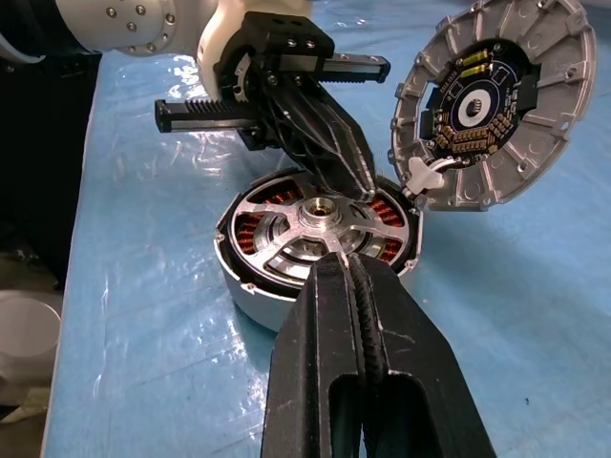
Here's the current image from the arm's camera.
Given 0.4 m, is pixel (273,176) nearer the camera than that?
Yes.
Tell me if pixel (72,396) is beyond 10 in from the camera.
No.
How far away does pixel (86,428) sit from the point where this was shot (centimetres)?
14.8 cm.
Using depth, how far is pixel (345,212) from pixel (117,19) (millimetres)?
175 mm.
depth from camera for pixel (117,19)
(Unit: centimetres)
21.3 cm.
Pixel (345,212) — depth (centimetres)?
16.2 cm.
